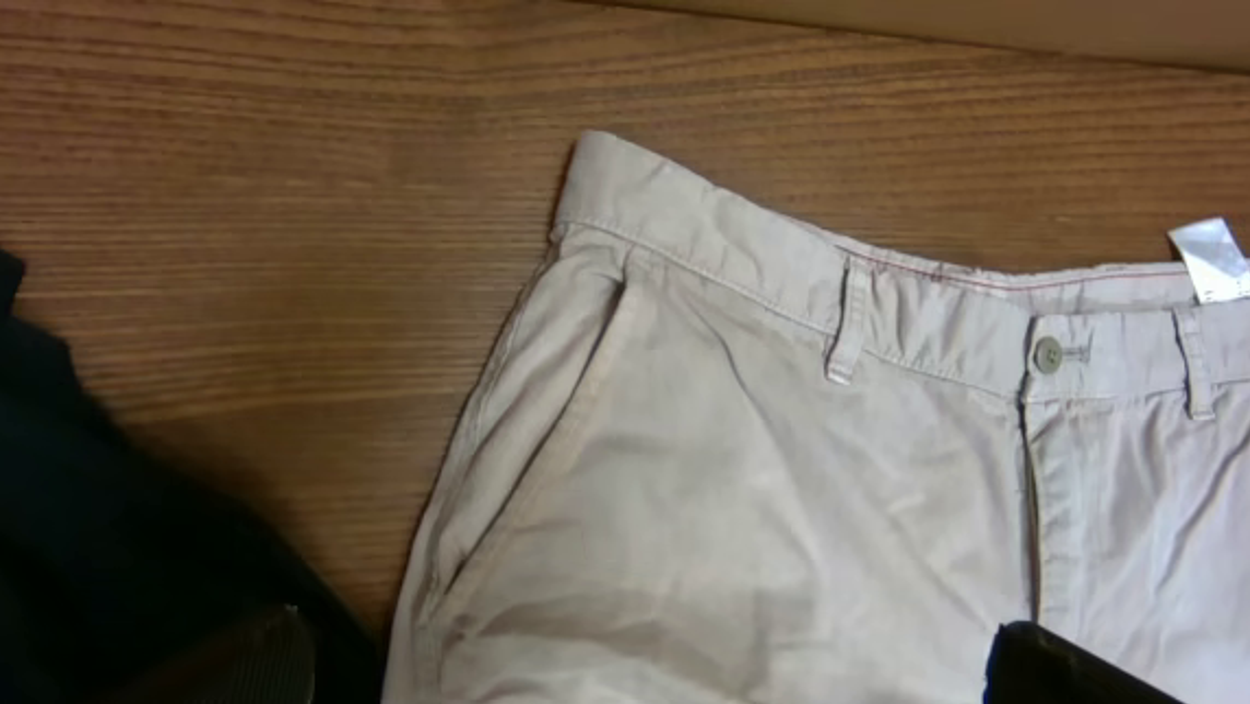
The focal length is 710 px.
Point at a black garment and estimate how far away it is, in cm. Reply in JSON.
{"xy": [114, 560], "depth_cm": 23.7}
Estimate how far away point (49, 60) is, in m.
0.26
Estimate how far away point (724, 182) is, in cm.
30.9
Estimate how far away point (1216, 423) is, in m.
0.36
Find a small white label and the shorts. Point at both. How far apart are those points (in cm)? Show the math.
Small white label: at (1222, 276), depth: about 36.4 cm
Shorts: at (829, 451), depth: about 31.0 cm
Difference in the image plane: about 23.5 cm
Depth difference = 36.4 - 31.0 = 5.4 cm
Straight-line distance = sqrt(difference in the image plane^2 + depth difference^2) = sqrt(23.5^2 + 5.4^2) = 24.1 cm
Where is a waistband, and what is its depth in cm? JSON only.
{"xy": [953, 320], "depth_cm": 32.9}
